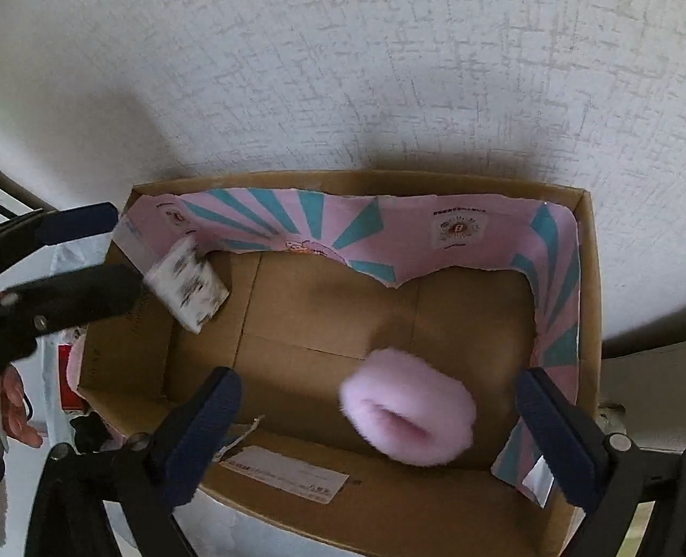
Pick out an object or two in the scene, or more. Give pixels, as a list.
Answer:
- white textured wall [376, 46]

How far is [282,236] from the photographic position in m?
0.215

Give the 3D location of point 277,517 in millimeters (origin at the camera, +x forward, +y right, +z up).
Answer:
(112, -31, -102)

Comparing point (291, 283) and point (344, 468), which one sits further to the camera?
point (291, 283)

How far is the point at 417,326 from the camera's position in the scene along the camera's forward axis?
0.685 ft

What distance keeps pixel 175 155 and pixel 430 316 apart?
0.656 feet

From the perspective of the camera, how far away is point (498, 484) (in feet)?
0.483

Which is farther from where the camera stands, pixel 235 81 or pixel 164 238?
pixel 164 238

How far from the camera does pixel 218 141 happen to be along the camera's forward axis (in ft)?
0.538

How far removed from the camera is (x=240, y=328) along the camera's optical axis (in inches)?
10.04

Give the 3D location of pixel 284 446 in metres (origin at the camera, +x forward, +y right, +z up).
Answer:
(0.195, -0.041, -0.110)

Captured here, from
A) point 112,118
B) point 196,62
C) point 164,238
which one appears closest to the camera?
point 196,62

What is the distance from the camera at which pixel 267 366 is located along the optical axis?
0.237 meters

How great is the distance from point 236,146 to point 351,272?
0.389ft

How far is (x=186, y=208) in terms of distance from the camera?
8.17 inches

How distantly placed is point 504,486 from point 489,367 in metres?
0.077

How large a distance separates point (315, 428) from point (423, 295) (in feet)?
0.387

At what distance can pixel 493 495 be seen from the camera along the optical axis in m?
0.134
